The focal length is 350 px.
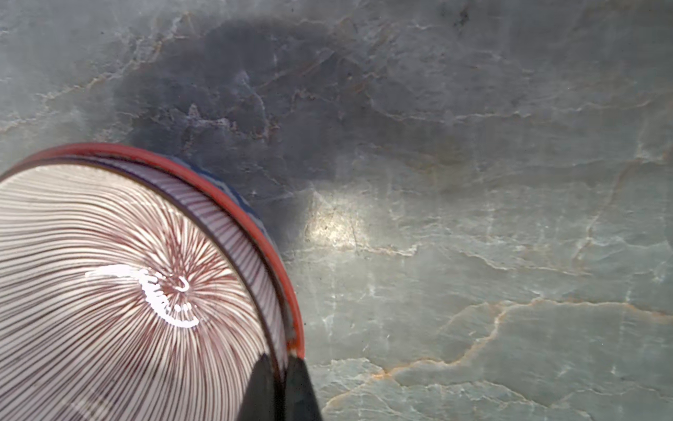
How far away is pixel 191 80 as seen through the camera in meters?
0.13

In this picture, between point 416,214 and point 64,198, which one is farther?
point 416,214

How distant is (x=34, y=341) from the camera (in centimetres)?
11.8

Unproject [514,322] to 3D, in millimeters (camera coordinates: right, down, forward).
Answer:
(78, 46, 182)

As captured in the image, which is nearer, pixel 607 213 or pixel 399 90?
pixel 399 90

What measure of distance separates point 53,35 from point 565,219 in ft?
0.73

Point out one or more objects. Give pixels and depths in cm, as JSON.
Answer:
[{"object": "striped bowl", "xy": [104, 311], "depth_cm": 13.5}]

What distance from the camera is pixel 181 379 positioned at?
14.1 cm

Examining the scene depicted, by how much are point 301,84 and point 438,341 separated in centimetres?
13.0

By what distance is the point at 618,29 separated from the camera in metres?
0.14

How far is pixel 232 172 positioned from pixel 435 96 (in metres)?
0.09

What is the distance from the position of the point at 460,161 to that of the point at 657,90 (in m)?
0.07

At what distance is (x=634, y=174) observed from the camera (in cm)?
15.8

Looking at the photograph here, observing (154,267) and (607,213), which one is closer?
(154,267)

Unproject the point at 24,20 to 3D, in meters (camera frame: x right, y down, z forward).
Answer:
(-0.129, -0.074, 0.121)

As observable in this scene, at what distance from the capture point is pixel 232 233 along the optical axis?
92 mm

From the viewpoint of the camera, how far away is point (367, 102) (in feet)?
0.46

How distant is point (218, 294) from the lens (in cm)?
13.7
